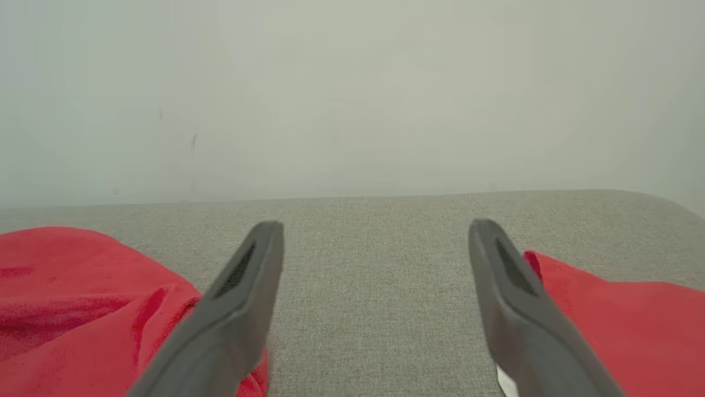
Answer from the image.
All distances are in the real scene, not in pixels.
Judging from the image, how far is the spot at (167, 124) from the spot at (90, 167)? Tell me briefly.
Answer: Estimated: 12.3 centimetres.
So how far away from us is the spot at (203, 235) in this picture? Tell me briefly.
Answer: 38.7 centimetres, roughly.
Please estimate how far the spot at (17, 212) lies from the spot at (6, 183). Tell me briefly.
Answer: Approximately 22.8 centimetres.
